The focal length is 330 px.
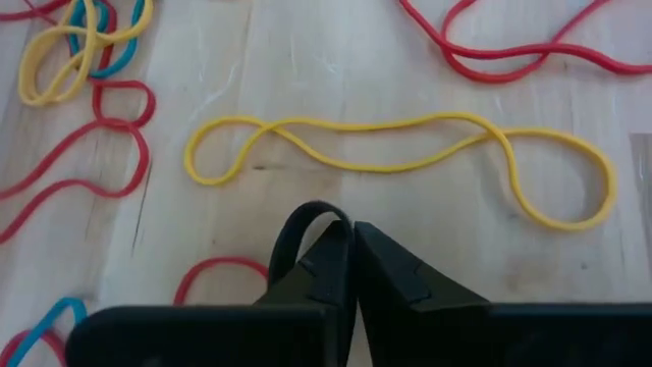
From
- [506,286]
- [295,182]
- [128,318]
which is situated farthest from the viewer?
[295,182]

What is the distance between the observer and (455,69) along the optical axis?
116 mm

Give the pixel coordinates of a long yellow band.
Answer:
(396, 153)

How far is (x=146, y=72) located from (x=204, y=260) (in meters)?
0.088

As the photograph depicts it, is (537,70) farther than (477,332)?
Yes

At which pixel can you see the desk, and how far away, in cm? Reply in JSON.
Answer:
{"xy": [305, 70], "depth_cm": 12.8}

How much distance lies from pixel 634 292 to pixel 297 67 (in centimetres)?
12.7

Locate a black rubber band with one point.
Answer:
(295, 229)

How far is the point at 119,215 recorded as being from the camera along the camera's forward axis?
0.130m

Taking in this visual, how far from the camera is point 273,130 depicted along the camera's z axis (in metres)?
0.125

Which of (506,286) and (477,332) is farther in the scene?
(506,286)

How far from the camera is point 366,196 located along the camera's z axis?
0.112m

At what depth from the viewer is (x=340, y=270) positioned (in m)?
0.072

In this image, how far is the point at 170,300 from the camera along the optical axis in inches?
4.62

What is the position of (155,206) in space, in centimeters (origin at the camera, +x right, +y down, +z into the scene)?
(-6.5, 0.9, 12.8)

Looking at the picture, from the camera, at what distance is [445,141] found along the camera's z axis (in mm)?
111

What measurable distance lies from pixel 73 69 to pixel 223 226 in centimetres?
11.1

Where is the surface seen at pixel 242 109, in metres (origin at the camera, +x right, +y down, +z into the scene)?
(-0.032, -0.028, 0.130)

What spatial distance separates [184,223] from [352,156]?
6.7 cm

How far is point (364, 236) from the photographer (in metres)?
0.094
